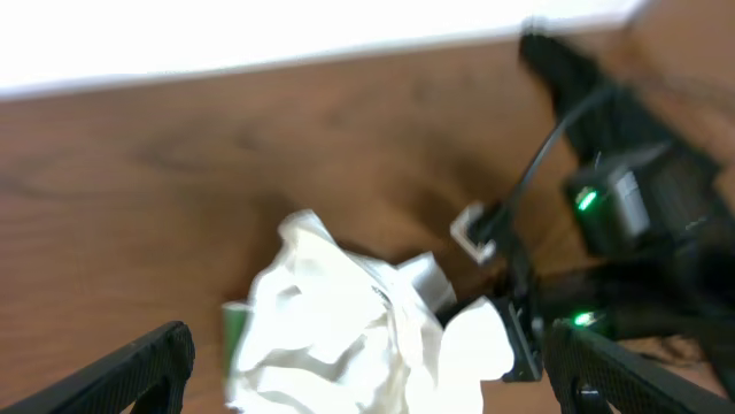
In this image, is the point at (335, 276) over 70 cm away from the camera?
No

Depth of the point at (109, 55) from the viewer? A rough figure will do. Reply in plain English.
The point at (109, 55) has a depth from the camera of 38 cm.

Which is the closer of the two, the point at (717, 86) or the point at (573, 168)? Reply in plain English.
The nearer to the camera, of the point at (717, 86) and the point at (573, 168), is the point at (573, 168).

